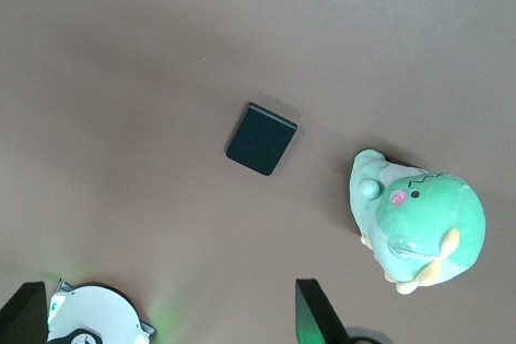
**Which way is the plush from the gripper, left or right?**
Right.

**Which direction and how far sideways to align the fingertips with the phone?**
10.2 centimetres to the right.

**Need the vertical delta between the gripper's pointing axis and the phone in gripper coordinates.**
0.4 centimetres up.

**What is the depth gap between the gripper fingertips and the plush, along the approach direction only?**
24.1 centimetres.

**how far do the fingers have to go forward to get to the phone**
41.9 centimetres.

